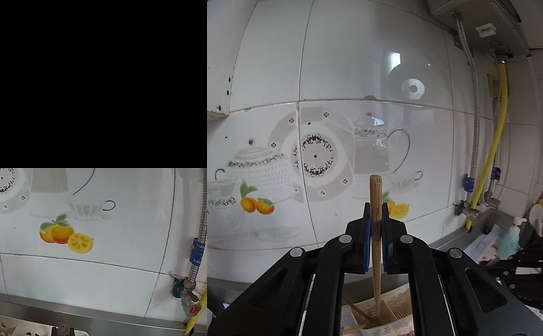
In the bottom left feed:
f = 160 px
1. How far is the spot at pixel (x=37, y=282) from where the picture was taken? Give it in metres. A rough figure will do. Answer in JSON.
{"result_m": 0.32}
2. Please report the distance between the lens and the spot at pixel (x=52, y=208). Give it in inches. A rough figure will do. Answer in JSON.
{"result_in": 11}
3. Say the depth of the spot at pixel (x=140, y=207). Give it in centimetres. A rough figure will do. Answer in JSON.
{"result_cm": 27}
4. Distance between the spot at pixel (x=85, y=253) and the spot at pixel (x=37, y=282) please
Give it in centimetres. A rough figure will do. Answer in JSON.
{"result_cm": 13}
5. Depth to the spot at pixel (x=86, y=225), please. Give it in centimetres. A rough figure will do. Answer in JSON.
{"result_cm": 28}
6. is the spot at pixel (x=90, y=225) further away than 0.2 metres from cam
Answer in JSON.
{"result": true}
